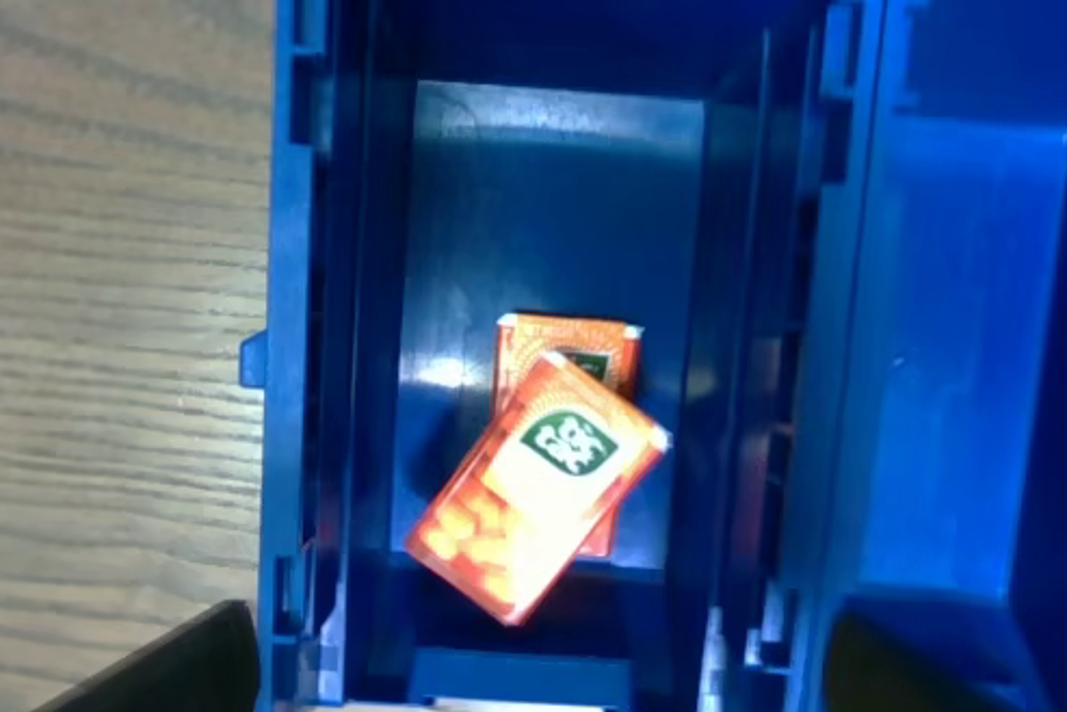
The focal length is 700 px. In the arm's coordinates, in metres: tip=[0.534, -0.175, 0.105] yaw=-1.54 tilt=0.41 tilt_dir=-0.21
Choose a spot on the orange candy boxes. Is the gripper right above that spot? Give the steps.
Orange candy boxes: at (539, 496)
Going straight down, the gripper lands at: (517, 537)
Offset right in the image ≈ 0.004 m
Offset up in the image ≈ 0.009 m
Image right, in the arm's axes = (cos(yaw), sin(yaw)) = (cos(-1.54), sin(-1.54)) = (0.031, -1.000)
Image up, in the arm's axes = (-sin(yaw), cos(yaw)) = (1.000, 0.031)
Move = offset right * image right + offset up * image up = 0.004 * (0.031, -1.000) + 0.009 * (1.000, 0.031) = (0.009, -0.004) m
New position = tip + move = (0.534, -0.175) + (0.009, -0.004) = (0.543, -0.179) m
Length of the move = sqrt(0.009^2 + (-0.004)^2) = 0.010 m
Lined up (within 0.02 m)? 0.010 < 0.02, so yes
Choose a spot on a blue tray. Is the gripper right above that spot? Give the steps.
Blue tray: at (301, 325)
Going straight down, the gripper lands at: (517, 537)
Offset right in the image ≈ -0.035 m
Offset up in the image ≈ 0.044 m
Image right, in the arm's axes = (cos(yaw), sin(yaw)) = (cos(-1.54), sin(-1.54)) = (0.031, -1.000)
Image up, in the arm's axes = (-sin(yaw), cos(yaw)) = (1.000, 0.031)
Move = offset right * image right + offset up * image up = -0.035 * (0.031, -1.000) + 0.044 * (1.000, 0.031) = (0.043, 0.036) m
New position = tip + move = (0.534, -0.175) + (0.043, 0.036) = (0.577, -0.139) m
Length of the move = sqrt(0.043^2 + 0.036^2) = 0.056 m
Lined up (within 0.02 m)? 0.056 >= 0.02, so no
